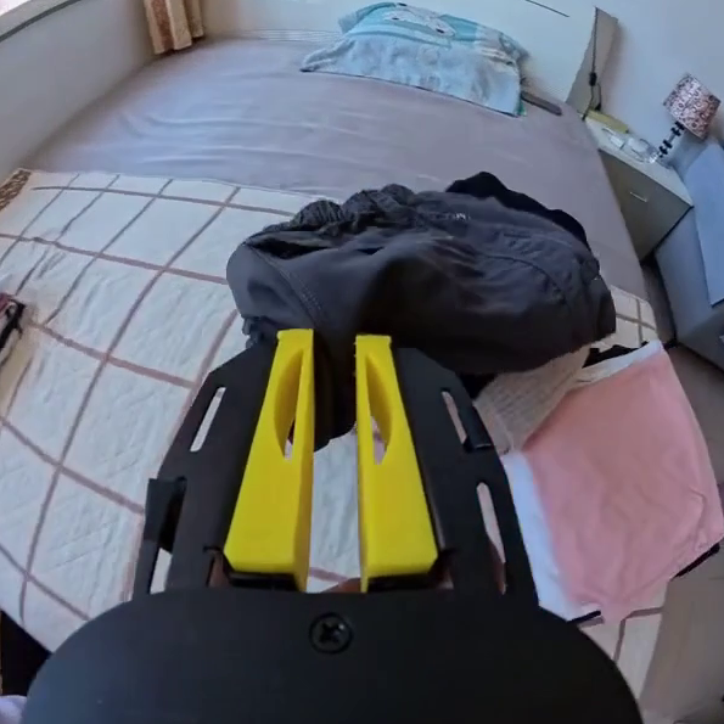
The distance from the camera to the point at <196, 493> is 66 millimeters.
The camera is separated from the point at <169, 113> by 785 millimeters.
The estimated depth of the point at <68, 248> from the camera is 515 millimeters.
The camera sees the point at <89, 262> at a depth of 502 millimeters.
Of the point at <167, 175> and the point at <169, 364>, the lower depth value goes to the point at <169, 364>.
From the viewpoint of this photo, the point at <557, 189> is 727 millimeters away.
